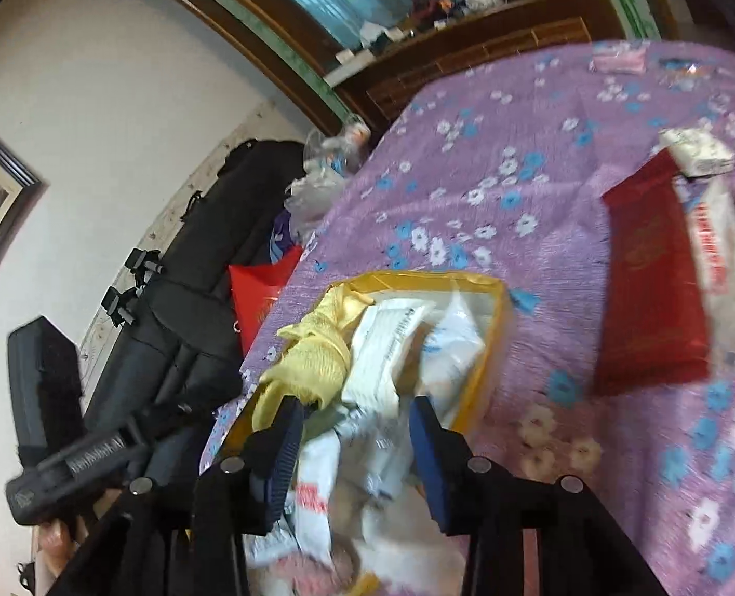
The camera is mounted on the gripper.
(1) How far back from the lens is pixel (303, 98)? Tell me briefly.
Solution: Looking through the camera, pixel (303, 98) is about 1358 mm away.
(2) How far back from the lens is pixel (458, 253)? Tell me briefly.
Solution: Looking through the camera, pixel (458, 253) is about 269 mm away.
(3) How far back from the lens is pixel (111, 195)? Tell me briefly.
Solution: Looking through the camera, pixel (111, 195) is about 962 mm away.
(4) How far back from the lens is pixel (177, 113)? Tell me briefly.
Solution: Looking through the camera, pixel (177, 113) is about 1130 mm away.
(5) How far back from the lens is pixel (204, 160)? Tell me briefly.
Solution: Looking through the camera, pixel (204, 160) is about 1247 mm away.
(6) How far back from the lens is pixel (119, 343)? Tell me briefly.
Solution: Looking through the camera, pixel (119, 343) is about 896 mm away.
